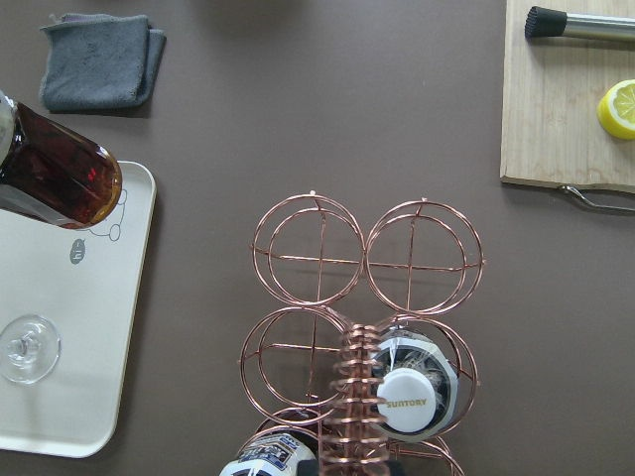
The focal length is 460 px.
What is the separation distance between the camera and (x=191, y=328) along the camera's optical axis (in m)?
0.475

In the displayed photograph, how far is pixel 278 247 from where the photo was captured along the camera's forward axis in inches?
19.32

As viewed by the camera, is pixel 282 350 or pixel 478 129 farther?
pixel 478 129

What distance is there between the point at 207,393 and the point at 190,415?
0.087 ft

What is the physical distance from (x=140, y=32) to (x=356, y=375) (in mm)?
500

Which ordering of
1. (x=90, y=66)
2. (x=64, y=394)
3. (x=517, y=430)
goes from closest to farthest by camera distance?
(x=517, y=430), (x=64, y=394), (x=90, y=66)

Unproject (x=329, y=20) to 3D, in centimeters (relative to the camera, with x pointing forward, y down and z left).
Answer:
(55.2, -26.4, -1.4)

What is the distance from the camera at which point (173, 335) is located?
47.4 centimetres

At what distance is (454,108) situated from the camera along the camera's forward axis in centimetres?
51.6

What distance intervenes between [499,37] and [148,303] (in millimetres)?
494

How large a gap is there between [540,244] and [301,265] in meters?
0.248

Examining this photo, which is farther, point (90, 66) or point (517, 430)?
point (90, 66)

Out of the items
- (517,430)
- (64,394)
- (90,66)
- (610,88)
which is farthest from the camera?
(90,66)

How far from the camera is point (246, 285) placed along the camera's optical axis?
483 millimetres

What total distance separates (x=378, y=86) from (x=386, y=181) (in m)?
0.116

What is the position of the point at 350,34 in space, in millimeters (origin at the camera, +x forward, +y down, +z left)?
(546, -245, -39)

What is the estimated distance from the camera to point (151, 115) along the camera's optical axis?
0.535m

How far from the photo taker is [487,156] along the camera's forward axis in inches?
19.73

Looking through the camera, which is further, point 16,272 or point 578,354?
point 16,272

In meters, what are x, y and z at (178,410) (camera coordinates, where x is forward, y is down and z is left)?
(0.457, 0.168, 0.139)

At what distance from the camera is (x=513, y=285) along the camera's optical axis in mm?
468

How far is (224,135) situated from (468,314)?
328 millimetres

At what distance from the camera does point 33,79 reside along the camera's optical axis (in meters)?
0.555
